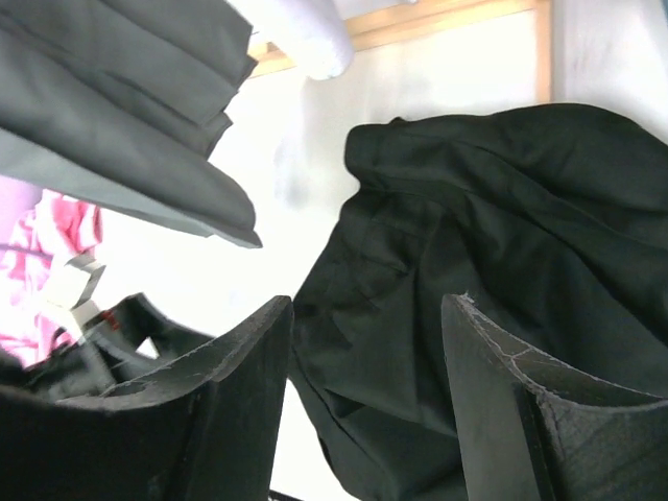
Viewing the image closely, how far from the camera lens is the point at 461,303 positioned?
0.130 meters

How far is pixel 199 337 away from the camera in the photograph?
0.504 meters

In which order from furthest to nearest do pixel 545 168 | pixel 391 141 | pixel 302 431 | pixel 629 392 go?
pixel 302 431, pixel 391 141, pixel 545 168, pixel 629 392

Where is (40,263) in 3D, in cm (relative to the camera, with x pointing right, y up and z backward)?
(-46.5, -2.1, -75.2)

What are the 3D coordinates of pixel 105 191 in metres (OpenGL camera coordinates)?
(-0.155, 0.040, -0.321)

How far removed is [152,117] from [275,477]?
16.08 inches

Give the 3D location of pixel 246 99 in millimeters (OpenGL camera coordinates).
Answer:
(-113, 198, -602)

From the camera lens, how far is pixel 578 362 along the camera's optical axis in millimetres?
324

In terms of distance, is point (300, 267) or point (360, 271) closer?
point (360, 271)

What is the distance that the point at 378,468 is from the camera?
1.267 ft

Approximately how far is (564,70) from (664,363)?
26.1cm

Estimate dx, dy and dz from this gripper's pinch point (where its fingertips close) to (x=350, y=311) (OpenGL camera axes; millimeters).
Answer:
(6, -42, -292)

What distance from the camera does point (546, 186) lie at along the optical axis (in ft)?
1.177

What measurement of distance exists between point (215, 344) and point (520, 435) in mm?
65

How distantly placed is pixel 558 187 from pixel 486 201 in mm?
58

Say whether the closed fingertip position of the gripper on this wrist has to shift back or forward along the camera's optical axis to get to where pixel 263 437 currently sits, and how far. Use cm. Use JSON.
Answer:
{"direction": "back", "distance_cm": 4.0}

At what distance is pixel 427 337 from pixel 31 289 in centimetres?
67.9

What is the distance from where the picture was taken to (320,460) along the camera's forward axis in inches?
19.53

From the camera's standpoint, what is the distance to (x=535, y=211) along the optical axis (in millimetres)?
363

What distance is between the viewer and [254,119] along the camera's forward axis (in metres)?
0.592

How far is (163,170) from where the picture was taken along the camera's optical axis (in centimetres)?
35.3

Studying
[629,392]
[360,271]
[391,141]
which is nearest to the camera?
[629,392]

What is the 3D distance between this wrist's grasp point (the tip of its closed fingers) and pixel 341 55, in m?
0.137

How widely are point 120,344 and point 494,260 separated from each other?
1.086 ft

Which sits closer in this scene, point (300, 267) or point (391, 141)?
point (391, 141)

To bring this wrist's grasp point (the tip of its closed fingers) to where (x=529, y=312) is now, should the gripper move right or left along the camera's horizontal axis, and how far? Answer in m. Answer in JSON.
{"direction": "right", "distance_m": 0.142}

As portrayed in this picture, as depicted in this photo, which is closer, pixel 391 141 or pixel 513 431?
pixel 513 431
